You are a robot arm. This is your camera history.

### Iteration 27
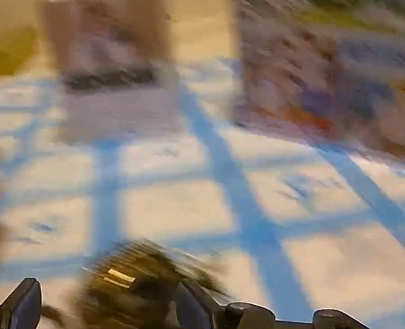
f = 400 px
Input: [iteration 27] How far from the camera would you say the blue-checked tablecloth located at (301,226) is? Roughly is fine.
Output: 32 cm
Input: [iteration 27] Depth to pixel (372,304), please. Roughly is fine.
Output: 24 cm

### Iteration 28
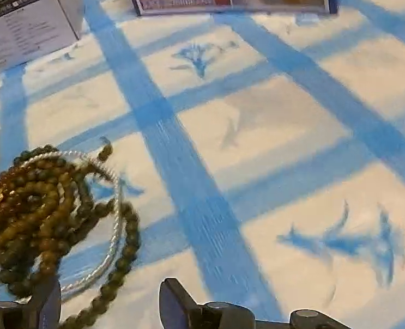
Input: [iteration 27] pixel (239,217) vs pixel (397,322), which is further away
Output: Pixel (239,217)
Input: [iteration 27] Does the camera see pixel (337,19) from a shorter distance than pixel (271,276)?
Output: No
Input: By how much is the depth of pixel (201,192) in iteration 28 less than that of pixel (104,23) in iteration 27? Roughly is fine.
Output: 18 cm
